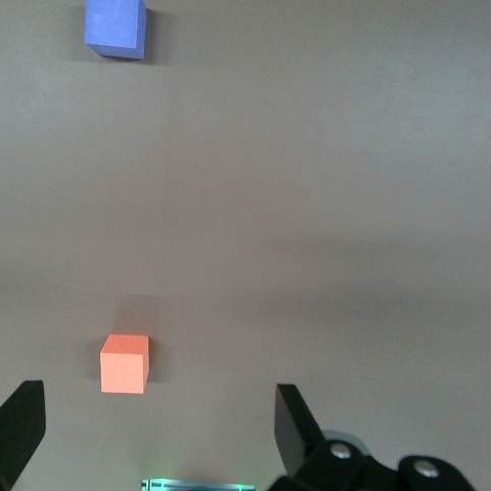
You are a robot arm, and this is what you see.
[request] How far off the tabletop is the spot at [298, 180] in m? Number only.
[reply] 0.000
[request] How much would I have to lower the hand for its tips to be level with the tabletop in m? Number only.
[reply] 0.406
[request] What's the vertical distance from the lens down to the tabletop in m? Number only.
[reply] 0.548
